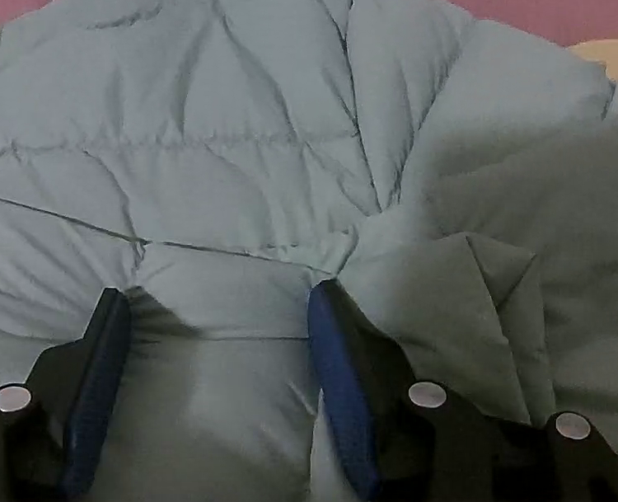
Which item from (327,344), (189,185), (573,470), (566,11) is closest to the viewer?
(573,470)

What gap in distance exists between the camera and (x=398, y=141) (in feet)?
0.404

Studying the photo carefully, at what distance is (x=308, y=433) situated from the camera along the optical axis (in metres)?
0.101

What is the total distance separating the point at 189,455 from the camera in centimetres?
9.6

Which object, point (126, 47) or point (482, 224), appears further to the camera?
point (126, 47)

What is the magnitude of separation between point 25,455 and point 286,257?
2.82 inches

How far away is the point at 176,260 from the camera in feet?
0.383

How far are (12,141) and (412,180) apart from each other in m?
0.114

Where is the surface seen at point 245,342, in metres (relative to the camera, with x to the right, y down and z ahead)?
(-0.014, 0.020, 0.110)

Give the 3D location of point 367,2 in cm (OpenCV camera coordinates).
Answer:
(2.0, -7.2, 13.7)

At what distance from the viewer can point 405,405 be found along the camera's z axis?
7.9 centimetres

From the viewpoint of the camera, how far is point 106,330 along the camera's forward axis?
96 millimetres

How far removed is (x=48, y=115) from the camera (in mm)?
133

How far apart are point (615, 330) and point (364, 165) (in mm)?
75

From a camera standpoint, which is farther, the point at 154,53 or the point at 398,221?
the point at 154,53

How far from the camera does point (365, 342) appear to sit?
0.093 meters

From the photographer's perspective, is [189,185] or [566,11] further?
[566,11]

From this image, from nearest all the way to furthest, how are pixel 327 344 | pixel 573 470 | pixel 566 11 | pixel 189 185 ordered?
1. pixel 573 470
2. pixel 327 344
3. pixel 189 185
4. pixel 566 11

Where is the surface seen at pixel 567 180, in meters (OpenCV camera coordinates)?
(0.065, -0.015, 0.113)

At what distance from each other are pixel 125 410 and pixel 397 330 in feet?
0.194

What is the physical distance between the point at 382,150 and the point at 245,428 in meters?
0.072

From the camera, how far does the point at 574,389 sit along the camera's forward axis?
99mm

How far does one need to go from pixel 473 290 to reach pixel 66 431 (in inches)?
3.10
